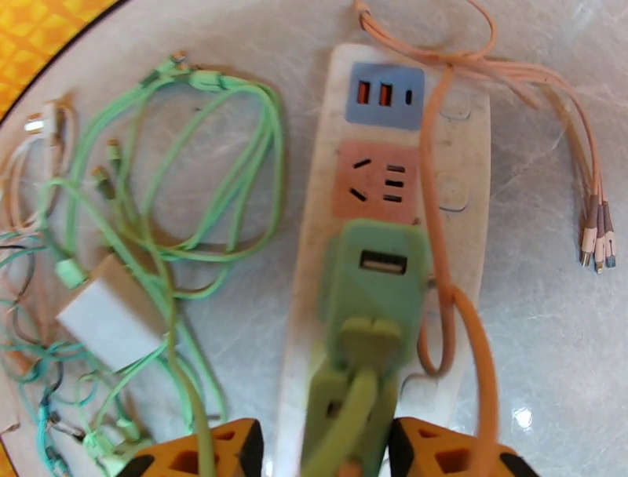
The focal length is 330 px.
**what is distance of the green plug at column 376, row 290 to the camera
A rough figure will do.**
9 cm, roughly.

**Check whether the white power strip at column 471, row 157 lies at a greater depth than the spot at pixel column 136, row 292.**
no

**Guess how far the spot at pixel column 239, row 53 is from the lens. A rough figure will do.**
18 cm from the camera.

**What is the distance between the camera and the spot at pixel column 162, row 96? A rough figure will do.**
19 cm.

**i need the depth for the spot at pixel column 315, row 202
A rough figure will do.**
It's 14 cm away.

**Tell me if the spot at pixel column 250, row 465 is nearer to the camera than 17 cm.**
yes

